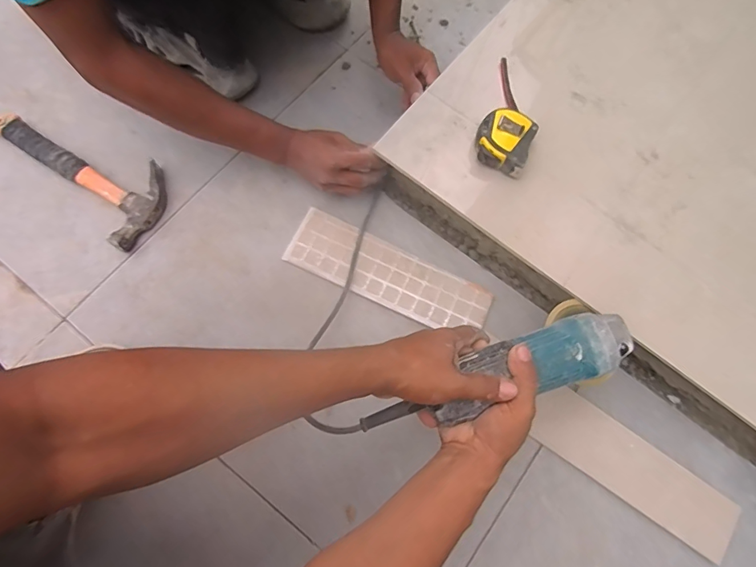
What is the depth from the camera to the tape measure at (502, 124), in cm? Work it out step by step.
Opposite edges: (507, 68), (477, 158)
Physical size parallel to the image plane ≈ 12.7 cm
Apparent size = √((507 − 477)² + (158 − 68)²) = 95 px
Focal length ≈ 430 px
Distance = focal length × physical size / apparent size = 430 × 12.7 / 95 = 57.5 cm
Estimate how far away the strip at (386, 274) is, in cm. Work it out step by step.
Opposite edges: (293, 234), (484, 324)
Physical size parallel to the image plane ≈ 30.1 cm
Apparent size = √((484 − 293)² + (324 − 234)²) = 211 px
Distance = focal length × physical size / apparent size = 430 × 30.1 / 211 = 61.3 cm
